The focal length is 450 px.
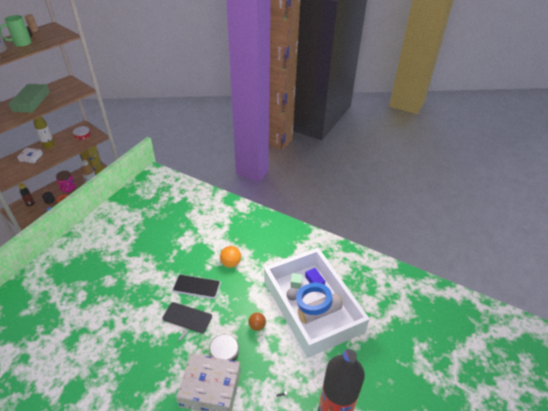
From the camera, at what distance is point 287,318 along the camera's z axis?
1367 mm

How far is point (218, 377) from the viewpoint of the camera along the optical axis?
1183 millimetres

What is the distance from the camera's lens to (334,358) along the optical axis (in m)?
1.029

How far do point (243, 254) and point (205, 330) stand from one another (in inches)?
12.61

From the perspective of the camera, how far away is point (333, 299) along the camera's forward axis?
1.379 m

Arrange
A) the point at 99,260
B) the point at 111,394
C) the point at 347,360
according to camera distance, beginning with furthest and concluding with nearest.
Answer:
the point at 99,260
the point at 111,394
the point at 347,360

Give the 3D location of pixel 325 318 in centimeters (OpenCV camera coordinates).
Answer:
(15.9, 35.2, 139.1)

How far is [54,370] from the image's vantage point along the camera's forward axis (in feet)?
4.105

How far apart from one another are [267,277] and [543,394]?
0.826 m

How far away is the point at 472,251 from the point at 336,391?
1.832m

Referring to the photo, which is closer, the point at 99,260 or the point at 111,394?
the point at 111,394

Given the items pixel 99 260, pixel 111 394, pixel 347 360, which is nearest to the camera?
pixel 347 360

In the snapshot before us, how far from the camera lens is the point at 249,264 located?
154.4 centimetres

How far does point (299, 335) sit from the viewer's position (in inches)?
51.46

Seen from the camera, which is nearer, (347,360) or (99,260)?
(347,360)

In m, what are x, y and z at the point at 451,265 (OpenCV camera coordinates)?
(0.965, 0.327, 2.476)

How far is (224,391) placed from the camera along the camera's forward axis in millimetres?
1156

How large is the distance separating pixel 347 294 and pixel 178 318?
1.726 feet

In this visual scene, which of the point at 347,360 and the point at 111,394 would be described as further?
the point at 111,394

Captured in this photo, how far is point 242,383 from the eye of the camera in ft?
4.063

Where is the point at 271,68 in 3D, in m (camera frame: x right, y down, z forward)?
(-0.014, -0.870, 2.829)

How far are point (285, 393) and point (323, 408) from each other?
0.139m

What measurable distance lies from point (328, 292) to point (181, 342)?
18.20 inches
